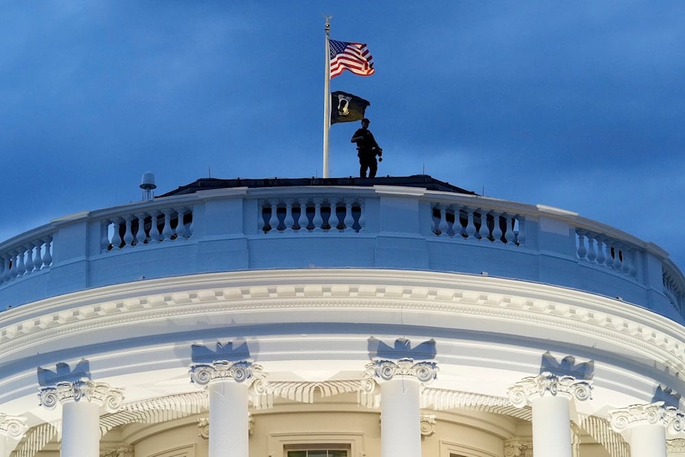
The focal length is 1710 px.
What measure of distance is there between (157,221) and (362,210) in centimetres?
389

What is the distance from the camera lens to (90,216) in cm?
3142

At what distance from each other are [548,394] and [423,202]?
4.10 meters

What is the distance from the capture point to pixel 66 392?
99.7 ft

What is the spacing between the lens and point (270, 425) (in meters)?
33.4

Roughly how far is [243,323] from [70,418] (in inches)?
139

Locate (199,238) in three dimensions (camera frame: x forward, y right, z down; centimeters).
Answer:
(3056, -255, 17)

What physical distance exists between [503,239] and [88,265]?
7.63 metres

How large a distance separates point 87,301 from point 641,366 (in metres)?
10.4

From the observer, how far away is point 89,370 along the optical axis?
3047 cm

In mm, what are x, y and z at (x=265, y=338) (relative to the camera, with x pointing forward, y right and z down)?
(29797, -1343, 1922)

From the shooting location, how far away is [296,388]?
102 ft

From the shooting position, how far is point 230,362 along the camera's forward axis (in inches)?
1168

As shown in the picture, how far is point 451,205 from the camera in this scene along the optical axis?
3116 centimetres

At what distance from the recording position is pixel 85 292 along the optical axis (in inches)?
1187

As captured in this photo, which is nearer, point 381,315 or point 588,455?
point 381,315

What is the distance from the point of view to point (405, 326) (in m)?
29.9

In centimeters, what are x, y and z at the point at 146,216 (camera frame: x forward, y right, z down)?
(3119, -357, -22)

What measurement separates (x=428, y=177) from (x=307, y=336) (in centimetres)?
633
